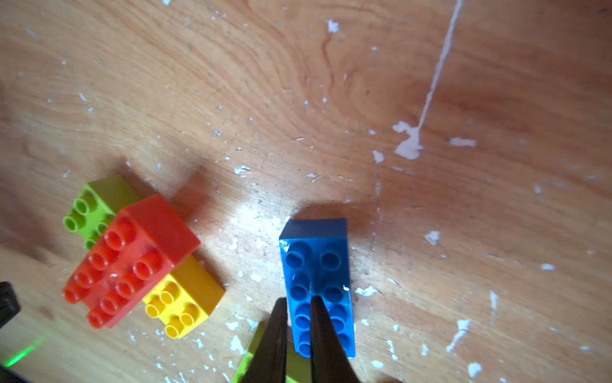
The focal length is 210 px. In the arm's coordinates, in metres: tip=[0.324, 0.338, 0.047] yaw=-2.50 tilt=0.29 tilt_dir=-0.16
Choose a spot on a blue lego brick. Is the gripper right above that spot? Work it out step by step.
Blue lego brick: at (316, 265)
Going straight down, the gripper lands at: (304, 295)
Error right in the image ≈ 0.005 m
Error up in the image ≈ 0.016 m
Image right, in the arm's axes = (cos(yaw), sin(yaw)) = (cos(-2.50), sin(-2.50)) = (-0.801, -0.598)
Image up, in the arm's axes = (-sin(yaw), cos(yaw)) = (0.598, -0.801)
Move = error right × image right + error up × image up = 0.005 × (-0.801, -0.598) + 0.016 × (0.598, -0.801) = (0.006, -0.016) m
Target = tip + move = (0.324, 0.338) + (0.006, -0.016) = (0.330, 0.322) m
Distance to move = √(0.006² + (-0.016)²) = 0.017 m
Lined up (within 0.02 m)? 0.017 < 0.02, so yes
